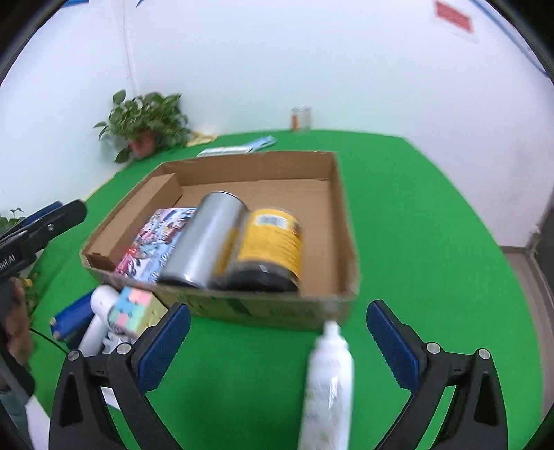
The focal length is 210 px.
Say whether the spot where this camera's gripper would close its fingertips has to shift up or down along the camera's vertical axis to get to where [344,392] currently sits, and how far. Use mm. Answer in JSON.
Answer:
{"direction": "down", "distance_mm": 101}

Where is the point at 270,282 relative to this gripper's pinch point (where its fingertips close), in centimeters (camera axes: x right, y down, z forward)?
(-0.9, 0.5, 7.3)

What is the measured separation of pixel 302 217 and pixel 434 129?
90.8 cm

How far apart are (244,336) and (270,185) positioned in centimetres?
34.1

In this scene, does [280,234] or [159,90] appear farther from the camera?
[159,90]

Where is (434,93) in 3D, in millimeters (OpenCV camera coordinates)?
(701, -662, 592)

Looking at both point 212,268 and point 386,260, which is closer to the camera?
point 212,268

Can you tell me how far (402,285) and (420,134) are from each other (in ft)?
2.920

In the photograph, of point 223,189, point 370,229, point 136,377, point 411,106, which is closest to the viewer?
point 136,377

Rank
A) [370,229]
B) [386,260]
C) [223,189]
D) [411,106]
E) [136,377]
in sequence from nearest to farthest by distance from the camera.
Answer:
[136,377] → [386,260] → [370,229] → [223,189] → [411,106]

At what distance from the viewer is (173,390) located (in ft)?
0.620

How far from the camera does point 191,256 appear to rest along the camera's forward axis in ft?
0.749

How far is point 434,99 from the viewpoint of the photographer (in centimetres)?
61.2

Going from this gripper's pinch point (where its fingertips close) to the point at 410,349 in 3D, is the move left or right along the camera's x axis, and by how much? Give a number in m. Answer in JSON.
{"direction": "right", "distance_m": 0.048}

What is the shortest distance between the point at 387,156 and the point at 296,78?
0.500 m

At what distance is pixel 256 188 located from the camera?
0.474 meters

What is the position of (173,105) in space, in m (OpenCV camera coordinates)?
(-0.503, -0.645, 0.779)

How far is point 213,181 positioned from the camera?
1.679ft

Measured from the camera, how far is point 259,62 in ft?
2.186

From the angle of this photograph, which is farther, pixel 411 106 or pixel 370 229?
pixel 411 106

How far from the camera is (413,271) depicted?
0.935 feet

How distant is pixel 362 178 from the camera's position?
0.503m

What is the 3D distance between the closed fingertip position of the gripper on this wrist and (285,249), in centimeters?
10.0

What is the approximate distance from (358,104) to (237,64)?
1.817ft

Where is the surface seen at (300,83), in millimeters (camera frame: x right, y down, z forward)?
(88, -657, 721)

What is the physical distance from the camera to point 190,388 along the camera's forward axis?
0.634ft

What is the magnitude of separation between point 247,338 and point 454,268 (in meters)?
0.351
